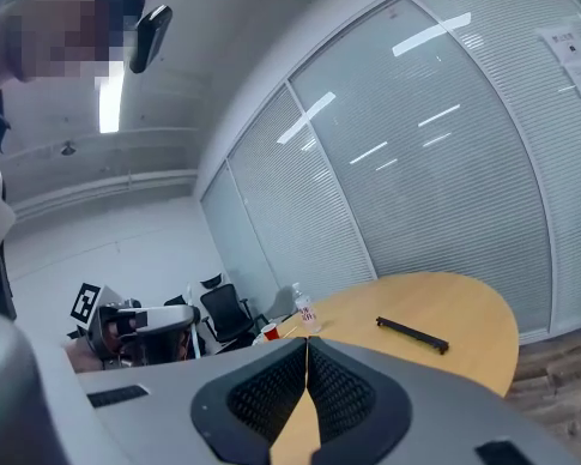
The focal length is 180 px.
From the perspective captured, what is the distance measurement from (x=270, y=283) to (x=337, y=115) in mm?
1735

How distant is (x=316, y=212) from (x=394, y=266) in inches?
26.97

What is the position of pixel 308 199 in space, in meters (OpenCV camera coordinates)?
(0.137, -0.258, 1.407)

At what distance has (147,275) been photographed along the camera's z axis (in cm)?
228.7

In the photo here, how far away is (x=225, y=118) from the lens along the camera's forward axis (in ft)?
6.452

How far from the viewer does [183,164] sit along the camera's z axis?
306.8 cm

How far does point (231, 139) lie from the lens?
6.389ft

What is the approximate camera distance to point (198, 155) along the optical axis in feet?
8.653

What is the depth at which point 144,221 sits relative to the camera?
246.4 centimetres

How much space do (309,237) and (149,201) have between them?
2.708 m

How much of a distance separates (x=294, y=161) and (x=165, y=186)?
2.513 metres

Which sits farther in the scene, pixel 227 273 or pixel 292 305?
pixel 227 273

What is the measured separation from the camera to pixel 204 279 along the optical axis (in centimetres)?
266.6

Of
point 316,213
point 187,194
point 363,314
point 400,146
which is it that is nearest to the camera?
point 363,314

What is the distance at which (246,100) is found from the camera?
167.5cm

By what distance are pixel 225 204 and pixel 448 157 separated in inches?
90.21

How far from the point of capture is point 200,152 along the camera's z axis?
8.422 ft

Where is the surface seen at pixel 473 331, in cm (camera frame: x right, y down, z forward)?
(45.3, 23.9, 27.9)

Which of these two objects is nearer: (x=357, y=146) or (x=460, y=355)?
(x=460, y=355)

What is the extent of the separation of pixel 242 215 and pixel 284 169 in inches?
32.55

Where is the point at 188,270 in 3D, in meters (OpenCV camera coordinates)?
(-1.565, 0.547, 2.596)

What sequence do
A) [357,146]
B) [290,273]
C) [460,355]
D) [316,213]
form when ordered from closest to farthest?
[460,355] < [357,146] < [316,213] < [290,273]
